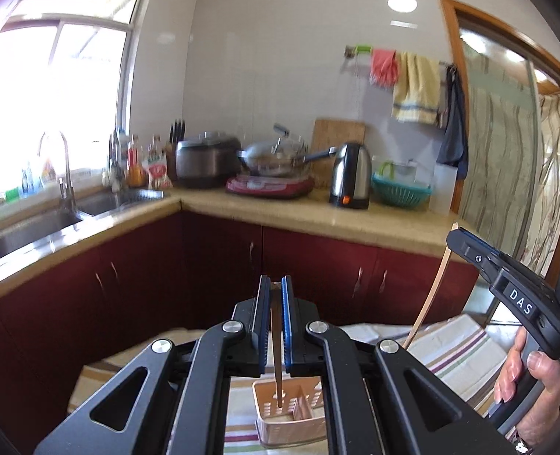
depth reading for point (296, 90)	106.8 cm
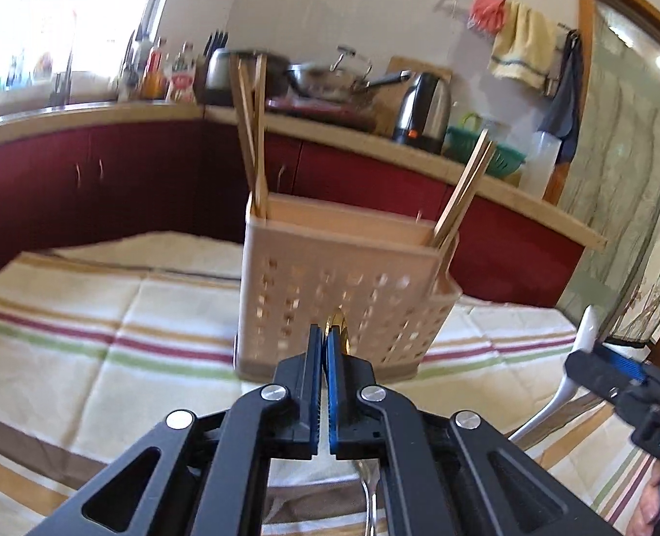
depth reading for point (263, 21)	112.2 cm
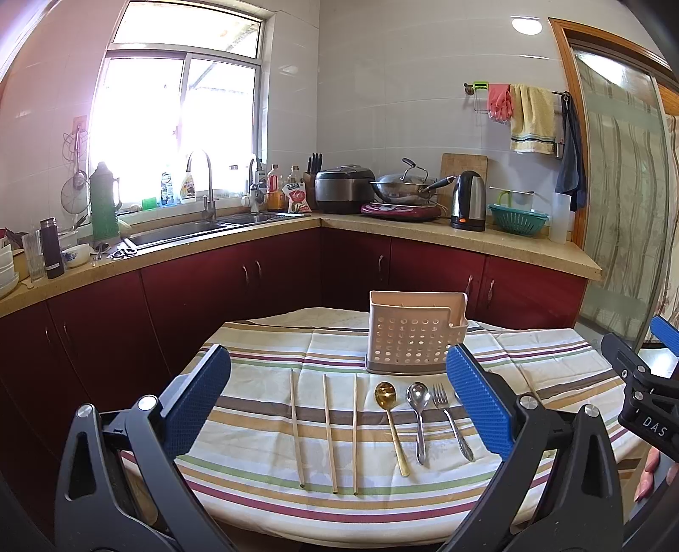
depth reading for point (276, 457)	29.0 cm
